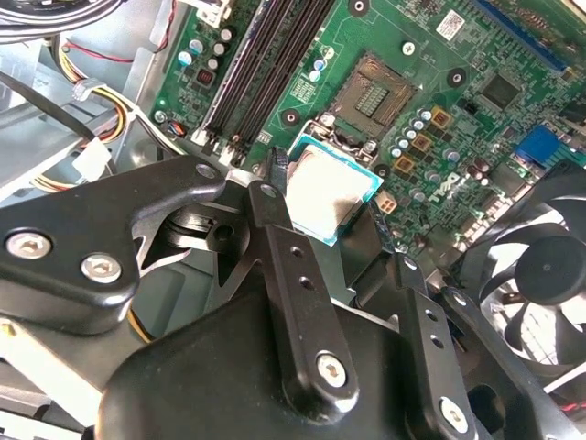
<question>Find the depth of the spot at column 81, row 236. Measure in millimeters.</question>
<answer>Approximately 69 mm</answer>
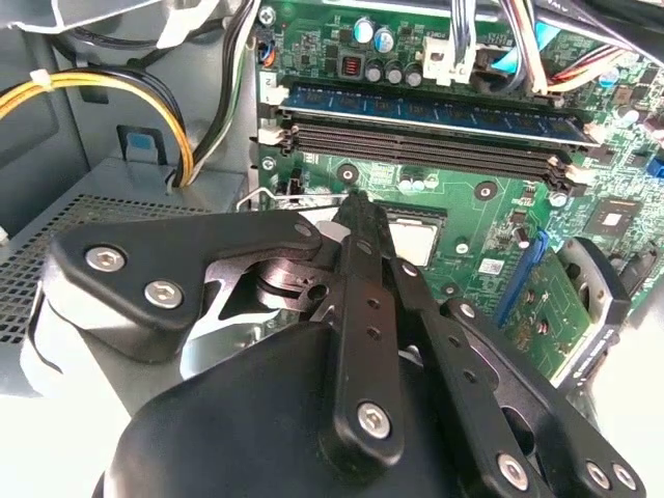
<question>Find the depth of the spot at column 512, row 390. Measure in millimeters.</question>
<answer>Approximately 103 mm</answer>
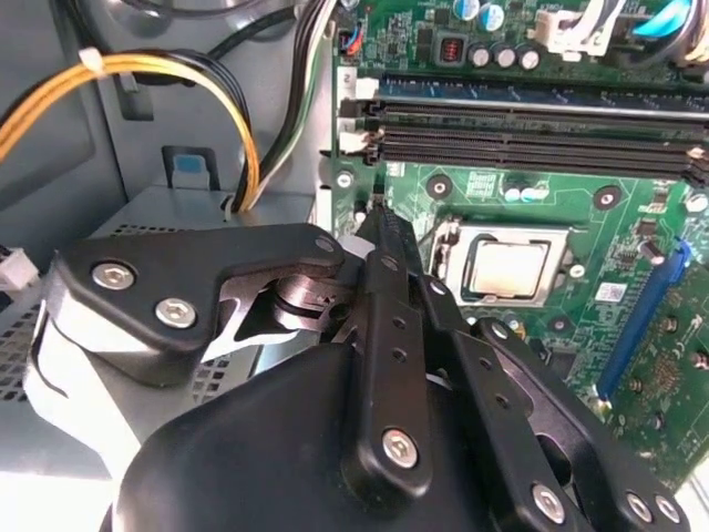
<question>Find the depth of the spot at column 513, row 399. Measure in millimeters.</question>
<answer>Approximately 89 mm</answer>
